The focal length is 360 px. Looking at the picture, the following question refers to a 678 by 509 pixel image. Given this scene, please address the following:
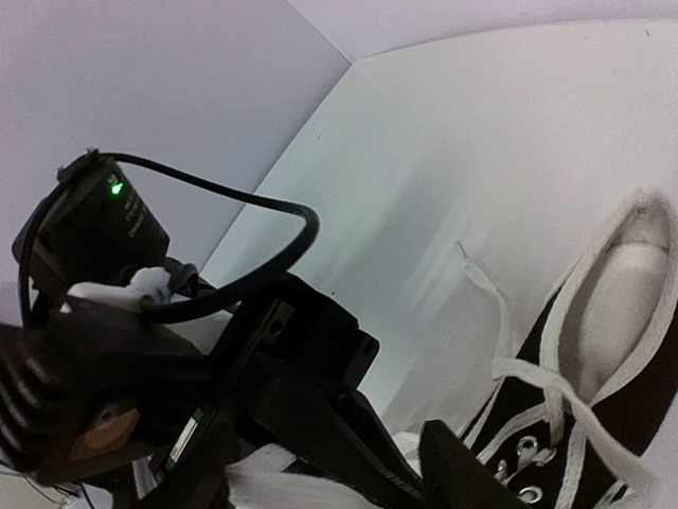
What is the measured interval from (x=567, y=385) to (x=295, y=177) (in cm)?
47.5

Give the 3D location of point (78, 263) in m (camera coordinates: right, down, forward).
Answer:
(-0.105, 0.003, 0.127)

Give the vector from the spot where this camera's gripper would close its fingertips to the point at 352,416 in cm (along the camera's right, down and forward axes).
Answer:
(0.7, -0.2, 1.4)

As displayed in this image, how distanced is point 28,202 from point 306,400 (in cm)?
59.0

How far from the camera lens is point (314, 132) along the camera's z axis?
57.5 centimetres

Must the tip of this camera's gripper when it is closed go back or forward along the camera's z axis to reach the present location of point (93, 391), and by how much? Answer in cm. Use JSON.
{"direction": "back", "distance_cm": 3.7}

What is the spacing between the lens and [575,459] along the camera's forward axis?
0.284 feet

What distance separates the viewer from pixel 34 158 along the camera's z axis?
42.3 centimetres

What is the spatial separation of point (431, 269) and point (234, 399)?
191 mm

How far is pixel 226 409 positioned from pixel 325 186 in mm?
367

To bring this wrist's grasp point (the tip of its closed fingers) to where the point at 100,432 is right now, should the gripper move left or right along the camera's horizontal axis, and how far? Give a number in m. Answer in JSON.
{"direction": "left", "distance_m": 0.049}

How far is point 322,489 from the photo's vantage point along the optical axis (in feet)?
0.306

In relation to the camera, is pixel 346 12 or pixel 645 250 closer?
pixel 645 250

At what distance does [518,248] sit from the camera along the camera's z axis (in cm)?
21.9

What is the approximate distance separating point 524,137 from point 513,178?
44mm

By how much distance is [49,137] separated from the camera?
428 millimetres

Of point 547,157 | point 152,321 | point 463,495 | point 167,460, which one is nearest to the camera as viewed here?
point 463,495

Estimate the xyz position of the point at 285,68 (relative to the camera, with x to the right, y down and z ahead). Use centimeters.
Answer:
(-8.3, -33.8, 59.7)

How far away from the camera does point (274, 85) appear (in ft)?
1.955

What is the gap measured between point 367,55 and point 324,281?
0.468 metres

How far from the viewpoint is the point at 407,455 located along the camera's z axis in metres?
0.199

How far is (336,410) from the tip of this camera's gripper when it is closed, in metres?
0.014

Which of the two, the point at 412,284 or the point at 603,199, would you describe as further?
the point at 412,284

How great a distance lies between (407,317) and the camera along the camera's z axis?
10.16 inches

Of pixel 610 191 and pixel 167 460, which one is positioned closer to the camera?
pixel 167 460

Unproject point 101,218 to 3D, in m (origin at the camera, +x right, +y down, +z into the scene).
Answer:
(-0.094, -0.015, 0.128)

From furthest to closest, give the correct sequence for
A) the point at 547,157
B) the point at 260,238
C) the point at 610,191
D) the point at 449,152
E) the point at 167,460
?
1. the point at 260,238
2. the point at 449,152
3. the point at 547,157
4. the point at 610,191
5. the point at 167,460
